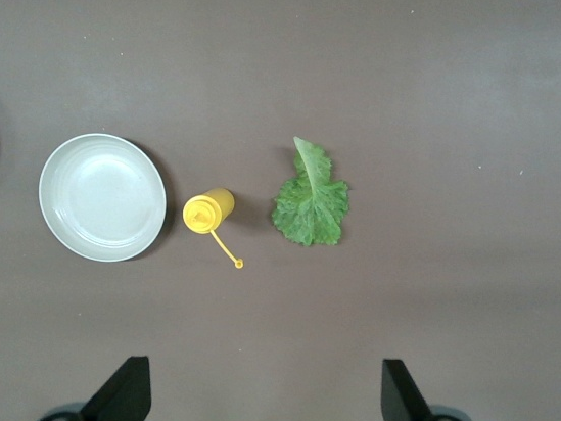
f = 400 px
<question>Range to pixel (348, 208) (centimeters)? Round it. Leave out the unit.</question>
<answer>62</answer>
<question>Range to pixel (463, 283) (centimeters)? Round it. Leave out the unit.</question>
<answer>63</answer>
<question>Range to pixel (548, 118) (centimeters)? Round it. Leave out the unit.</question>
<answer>58</answer>
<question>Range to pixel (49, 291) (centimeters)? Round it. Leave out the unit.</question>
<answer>67</answer>
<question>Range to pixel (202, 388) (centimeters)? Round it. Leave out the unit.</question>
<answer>68</answer>
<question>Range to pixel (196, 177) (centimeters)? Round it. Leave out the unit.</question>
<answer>63</answer>
